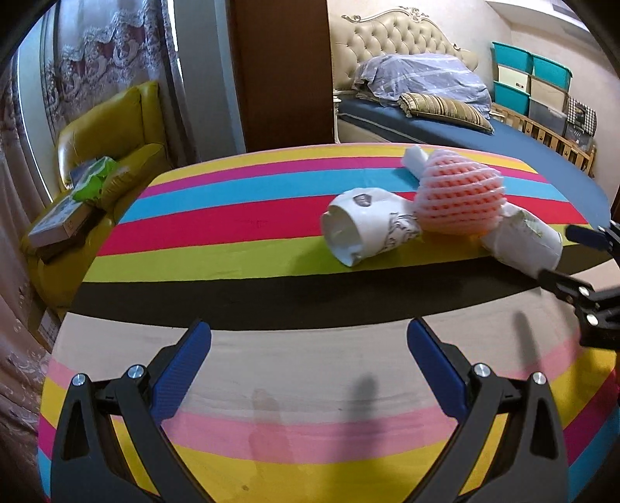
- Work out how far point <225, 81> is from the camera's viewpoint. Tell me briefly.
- Roughly 105.4 cm from the viewpoint.
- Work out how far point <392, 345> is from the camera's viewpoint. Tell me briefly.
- Roughly 13.1 cm from the viewpoint.
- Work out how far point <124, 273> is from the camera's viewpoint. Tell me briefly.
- Roughly 19.5 cm from the viewpoint.
